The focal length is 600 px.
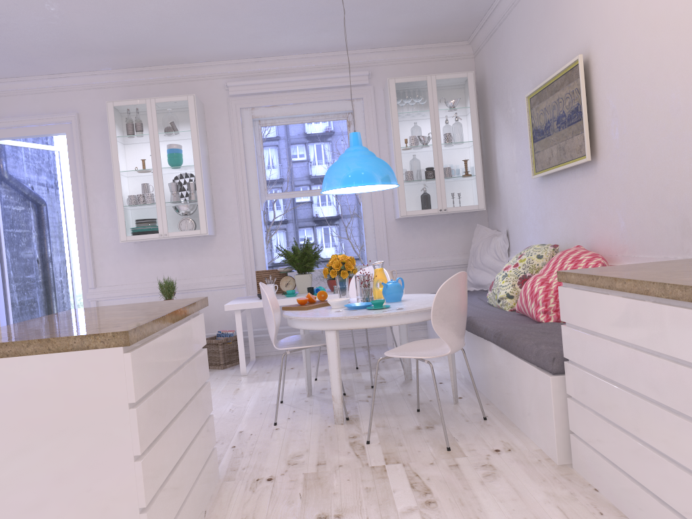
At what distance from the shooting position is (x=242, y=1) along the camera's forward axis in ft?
14.8

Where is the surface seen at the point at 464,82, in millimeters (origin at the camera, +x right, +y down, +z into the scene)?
(1115, -1668, 5634)

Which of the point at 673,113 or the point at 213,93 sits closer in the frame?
the point at 673,113

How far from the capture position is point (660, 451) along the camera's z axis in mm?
1866

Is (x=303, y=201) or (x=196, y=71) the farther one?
(x=303, y=201)

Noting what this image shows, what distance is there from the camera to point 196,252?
598 centimetres

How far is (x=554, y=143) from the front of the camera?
4036 mm

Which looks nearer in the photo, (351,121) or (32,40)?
(32,40)

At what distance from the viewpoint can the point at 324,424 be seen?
3.49 metres

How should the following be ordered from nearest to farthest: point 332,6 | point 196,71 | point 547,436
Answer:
1. point 547,436
2. point 332,6
3. point 196,71

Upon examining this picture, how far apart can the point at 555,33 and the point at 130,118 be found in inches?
147

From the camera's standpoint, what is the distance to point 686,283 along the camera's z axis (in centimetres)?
166

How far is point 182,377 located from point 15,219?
16.4 feet

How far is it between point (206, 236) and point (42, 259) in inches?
80.9

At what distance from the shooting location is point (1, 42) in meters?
4.90

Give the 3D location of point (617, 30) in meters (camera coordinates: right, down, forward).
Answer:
(1.45, -1.22, 3.21)

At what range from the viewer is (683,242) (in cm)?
279

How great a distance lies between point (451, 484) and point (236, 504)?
35.2 inches

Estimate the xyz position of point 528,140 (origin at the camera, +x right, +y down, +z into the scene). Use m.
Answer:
(1.37, -0.90, 4.51)

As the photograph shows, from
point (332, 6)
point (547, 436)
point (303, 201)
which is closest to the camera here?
point (547, 436)

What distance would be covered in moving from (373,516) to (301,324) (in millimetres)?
1482

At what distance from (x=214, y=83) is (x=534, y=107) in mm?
3177

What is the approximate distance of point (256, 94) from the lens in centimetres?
596
